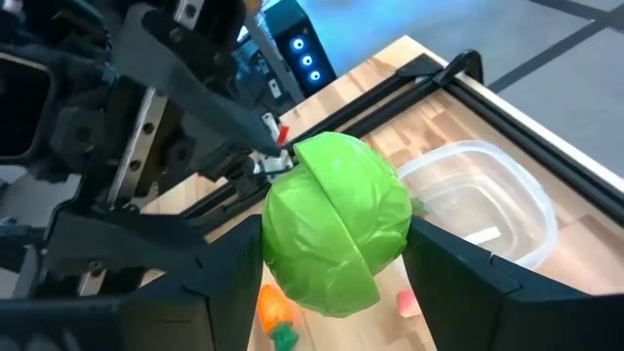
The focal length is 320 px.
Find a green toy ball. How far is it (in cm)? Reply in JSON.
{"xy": [336, 213], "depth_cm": 8.5}
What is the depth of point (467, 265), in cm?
7.3
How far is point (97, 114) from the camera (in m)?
0.144
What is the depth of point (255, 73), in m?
2.058
